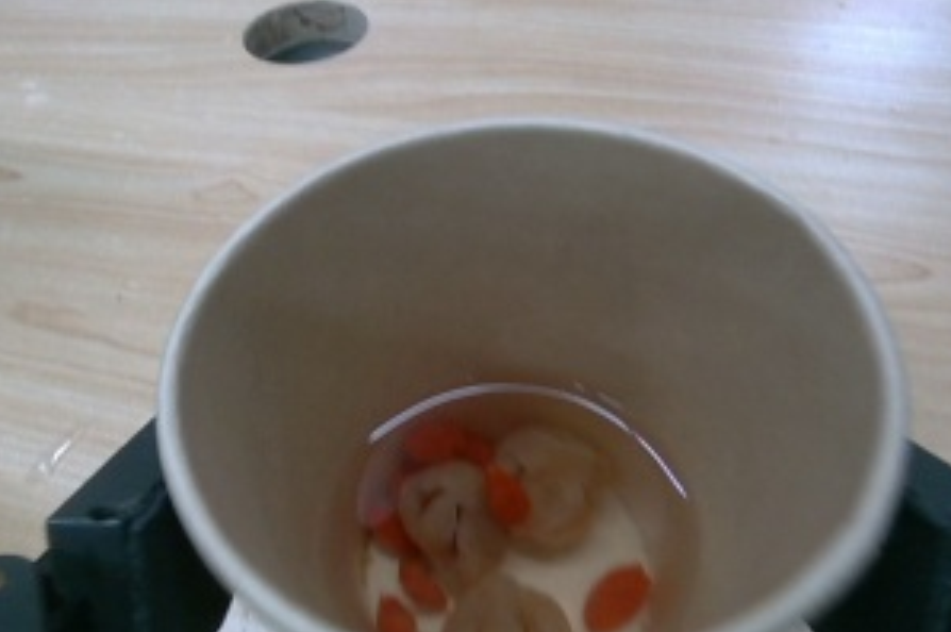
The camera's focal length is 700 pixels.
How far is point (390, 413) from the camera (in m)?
0.13
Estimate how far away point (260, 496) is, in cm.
8.4
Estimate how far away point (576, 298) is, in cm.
10.6
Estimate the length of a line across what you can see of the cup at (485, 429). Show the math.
True span ~ 7.1 cm
Endpoints: (185, 532), (873, 297)
Span in the image = sqrt((873 - 185)**2 + (532 - 297)**2) = 727 px
